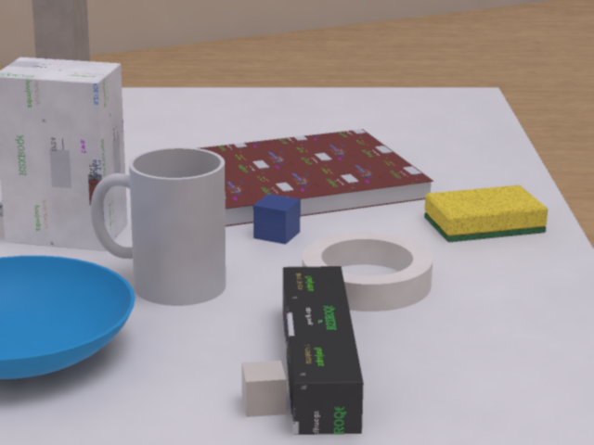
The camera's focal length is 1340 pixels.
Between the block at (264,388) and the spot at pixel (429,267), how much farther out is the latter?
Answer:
18 cm.
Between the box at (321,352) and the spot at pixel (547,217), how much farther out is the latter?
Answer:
30 cm.
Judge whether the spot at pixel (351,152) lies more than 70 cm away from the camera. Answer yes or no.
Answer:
Yes.
